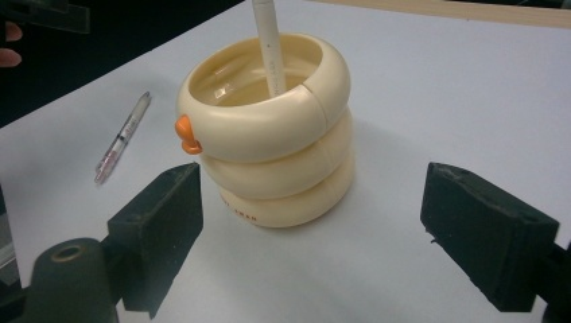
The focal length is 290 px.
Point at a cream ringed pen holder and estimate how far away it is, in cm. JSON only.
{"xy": [272, 144], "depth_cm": 13.9}
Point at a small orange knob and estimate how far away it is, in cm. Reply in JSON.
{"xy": [183, 125], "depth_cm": 14.7}
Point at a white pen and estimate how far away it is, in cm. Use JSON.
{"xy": [105, 166], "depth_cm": 28.3}
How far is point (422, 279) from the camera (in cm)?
16.0
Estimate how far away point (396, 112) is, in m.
0.257
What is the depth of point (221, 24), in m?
0.500
